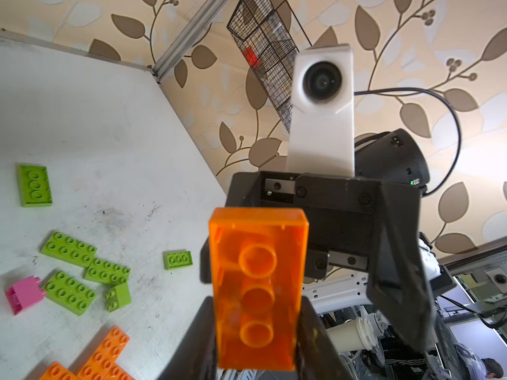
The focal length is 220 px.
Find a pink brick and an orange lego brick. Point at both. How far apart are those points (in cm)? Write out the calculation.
Pink brick: at (24, 293), depth ~ 26.0 cm
Orange lego brick: at (258, 287), depth ~ 7.6 cm
Difference in the image plane ~ 29.2 cm
Depth difference = 26.0 - 7.6 = 18.4 cm
Straight-line distance = sqrt(difference in the image plane**2 + depth difference**2) = sqrt(29.2**2 + 18.4**2) = 34.5 cm
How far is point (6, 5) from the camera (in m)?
0.399
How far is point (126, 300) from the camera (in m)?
0.341
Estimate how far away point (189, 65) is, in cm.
77.3
